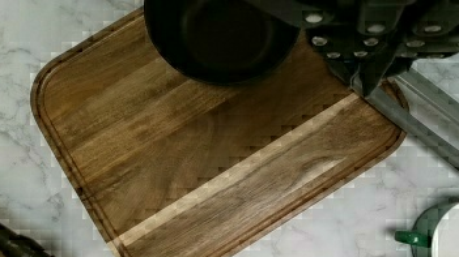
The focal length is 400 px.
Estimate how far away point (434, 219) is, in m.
0.433
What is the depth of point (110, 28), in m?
0.495
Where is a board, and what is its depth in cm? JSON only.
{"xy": [215, 157], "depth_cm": 48.5}
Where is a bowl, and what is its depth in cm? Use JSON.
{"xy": [217, 39], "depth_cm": 49.3}
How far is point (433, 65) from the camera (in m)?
0.514
